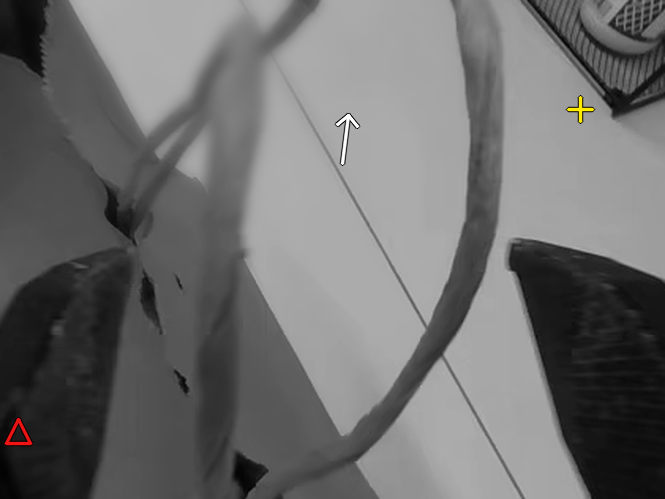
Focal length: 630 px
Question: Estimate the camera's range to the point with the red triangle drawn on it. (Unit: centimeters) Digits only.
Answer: 5.9

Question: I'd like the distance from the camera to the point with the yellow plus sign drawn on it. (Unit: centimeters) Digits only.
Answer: 40.6

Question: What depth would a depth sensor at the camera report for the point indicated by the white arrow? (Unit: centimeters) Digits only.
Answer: 34.0

